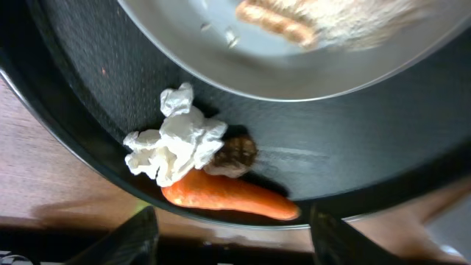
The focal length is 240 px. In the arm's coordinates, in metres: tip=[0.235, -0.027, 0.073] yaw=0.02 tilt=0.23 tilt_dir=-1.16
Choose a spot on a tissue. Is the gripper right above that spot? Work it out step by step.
Tissue: at (177, 148)
Going straight down, the gripper lands at: (224, 100)
Gap right in the image ≈ -0.031 m
Gap up in the image ≈ -0.015 m
Image right, in the arm's axes = (cos(yaw), sin(yaw)) = (cos(0.02), sin(0.02)) = (1.000, 0.020)
Image up, in the arm's axes = (-sin(yaw), cos(yaw)) = (-0.020, 1.000)
Move = gap right × image right + gap up × image up = -0.031 × (1.000, 0.020) + (-0.015) × (-0.020, 1.000) = (-0.031, -0.016) m
Goal = tip + move = (0.235, -0.027) + (-0.031, -0.016) = (0.204, -0.043) m
Length of the move = √((-0.031)² + (-0.016)²) = 0.035 m
Lined up (within 0.02 m)? 0.035 ≥ 0.02, so no
